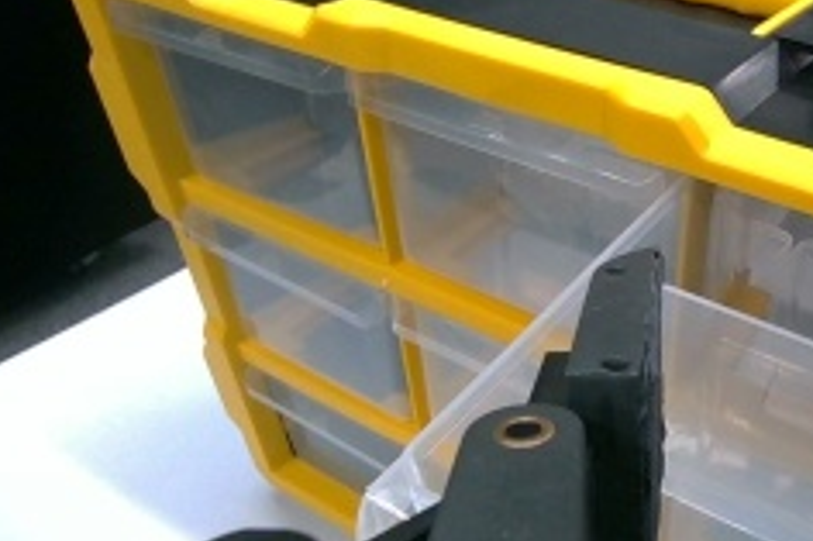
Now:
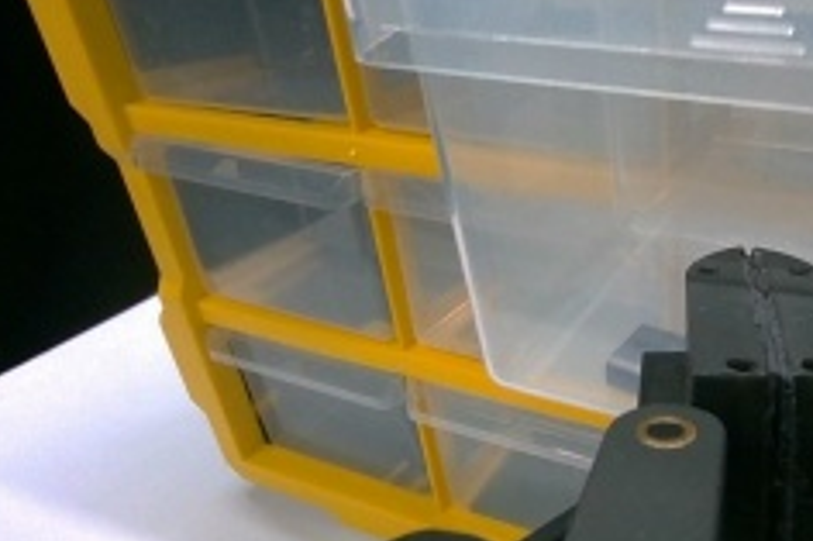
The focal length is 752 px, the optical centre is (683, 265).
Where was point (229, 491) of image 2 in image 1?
[256, 492]
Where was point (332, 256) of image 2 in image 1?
[360, 346]
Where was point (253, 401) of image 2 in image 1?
[284, 424]
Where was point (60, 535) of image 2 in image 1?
[109, 516]
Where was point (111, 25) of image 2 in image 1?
[170, 110]
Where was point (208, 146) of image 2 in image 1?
[253, 234]
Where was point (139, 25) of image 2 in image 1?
[195, 117]
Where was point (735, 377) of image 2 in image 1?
on the gripper
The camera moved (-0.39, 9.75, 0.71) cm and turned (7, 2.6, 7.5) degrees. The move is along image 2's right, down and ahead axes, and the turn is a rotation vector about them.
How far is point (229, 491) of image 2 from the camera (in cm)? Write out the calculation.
Match in image 1: (256, 492)
Lens distortion: small
With the camera's turn undone = (256, 492) rotated by (-7, -2.6, -7.5) degrees = (229, 666)
Shift in y = 666 - 491 = 175 px
Pixels from centre = 666 - 265 = 401 px
Depth = (focal length * move down - pixels from centre * move ahead) / shift = (752 * 9.75 - 401 * 0.71) / 175 = (7332 - 284.71) / 175 = 7047.29 / 175 = 40.3 cm
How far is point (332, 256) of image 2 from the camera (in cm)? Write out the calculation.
Match in image 1: (360, 346)
Lens distortion: small
With the camera's turn undone = (360, 346) rotated by (-7, -2.6, -7.5) degrees = (330, 489)
Shift in y = 489 - 256 = 233 px
Pixels from centre = 489 - 265 = 224 px
Depth = (focal length * move down - pixels from centre * move ahead) / shift = (752 * 9.75 - 224 * 0.71) / 233 = (7332 - 159.04) / 233 = 7172.96 / 233 = 30.8 cm
